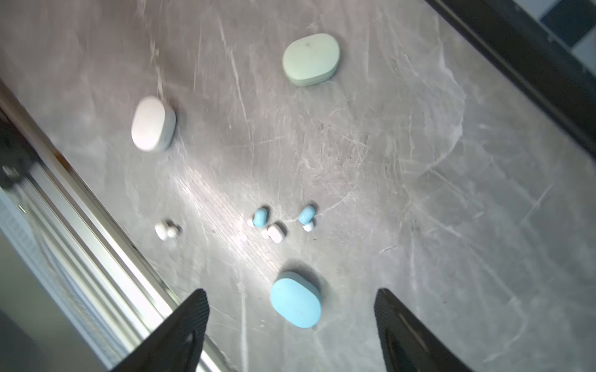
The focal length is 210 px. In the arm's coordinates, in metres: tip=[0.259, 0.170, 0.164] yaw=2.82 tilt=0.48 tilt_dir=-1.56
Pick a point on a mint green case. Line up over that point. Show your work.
Mint green case: pixel (311, 56)
Spot straight below the gripper: (310, 225)
Error right in the image ≈ 0.002 m
Error up in the image ≈ 0.168 m
Image right, in the arm's axes = (cos(yaw), sin(yaw)) = (cos(2.82), sin(2.82)) = (-0.949, 0.316)
Image up, in the arm's axes = (-sin(yaw), cos(yaw)) = (-0.316, -0.949)
Move = error right · image right + error up · image up = 0.002 · (-0.949, 0.316) + 0.168 · (-0.316, -0.949) = (-0.055, -0.159) m
New position = tip + move = (0.259, 0.170) + (-0.055, -0.159) = (0.204, 0.011) m
Length of the move = √((-0.055)² + (-0.159)²) = 0.168 m
Lined up to begin with (within 0.02 m)? 0.168 ≥ 0.02, so no
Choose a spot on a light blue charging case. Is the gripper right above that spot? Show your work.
Light blue charging case: pixel (295, 297)
Spot straight below the gripper: (310, 225)
Error right in the image ≈ -0.016 m
Error up in the image ≈ -0.071 m
Image right, in the arm's axes = (cos(yaw), sin(yaw)) = (cos(2.82), sin(2.82)) = (-0.949, 0.316)
Image up, in the arm's axes = (-sin(yaw), cos(yaw)) = (-0.316, -0.949)
Move = error right · image right + error up · image up = -0.016 · (-0.949, 0.316) + (-0.071) · (-0.316, -0.949) = (0.038, 0.062) m
New position = tip + move = (0.259, 0.170) + (0.038, 0.062) = (0.297, 0.232) m
Length of the move = √(0.038² + 0.062²) = 0.073 m
Lined up (within 0.02 m)? 0.073 ≥ 0.02, so no
